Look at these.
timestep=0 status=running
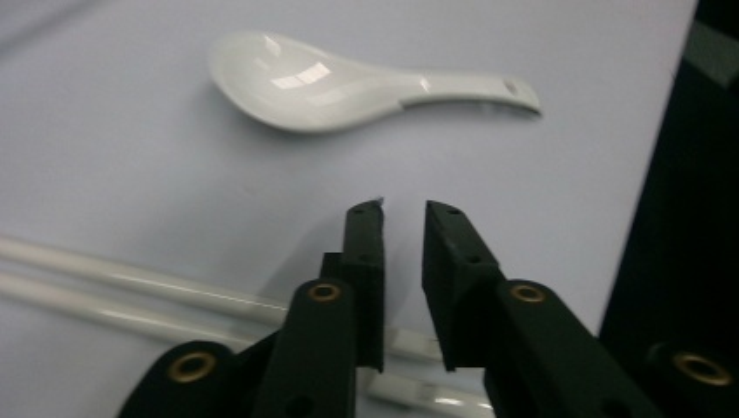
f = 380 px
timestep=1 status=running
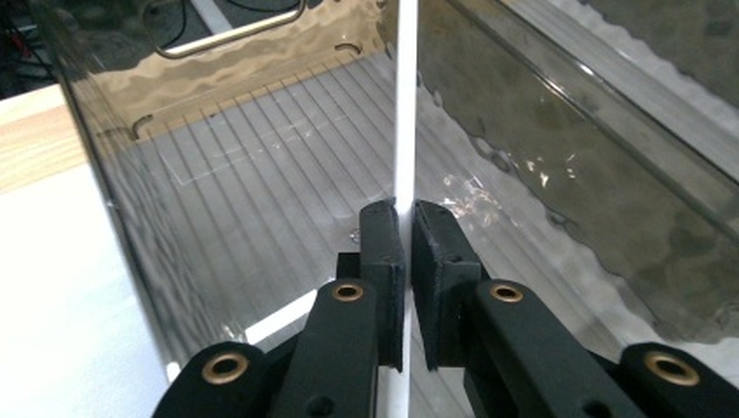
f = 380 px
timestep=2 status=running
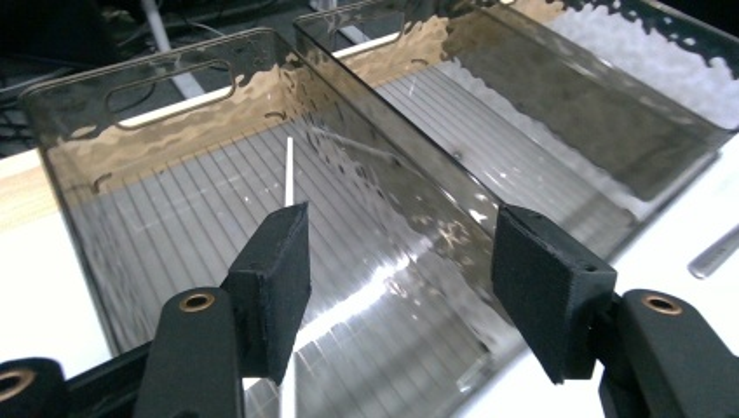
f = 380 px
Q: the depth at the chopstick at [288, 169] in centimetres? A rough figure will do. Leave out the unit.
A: 28
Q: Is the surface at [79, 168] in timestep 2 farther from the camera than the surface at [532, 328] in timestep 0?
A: Yes.
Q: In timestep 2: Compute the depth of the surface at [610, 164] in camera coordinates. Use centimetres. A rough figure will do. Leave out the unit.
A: 31
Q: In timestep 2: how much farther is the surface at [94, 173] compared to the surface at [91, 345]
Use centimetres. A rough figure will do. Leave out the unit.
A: 6
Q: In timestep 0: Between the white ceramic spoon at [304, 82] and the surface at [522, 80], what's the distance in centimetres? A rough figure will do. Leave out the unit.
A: 10
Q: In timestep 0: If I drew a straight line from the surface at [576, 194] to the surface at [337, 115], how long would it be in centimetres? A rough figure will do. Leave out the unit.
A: 10
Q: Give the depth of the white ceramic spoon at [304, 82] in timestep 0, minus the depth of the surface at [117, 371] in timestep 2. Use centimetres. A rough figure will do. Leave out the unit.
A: 8
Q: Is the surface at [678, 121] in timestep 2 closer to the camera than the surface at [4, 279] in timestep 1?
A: No.
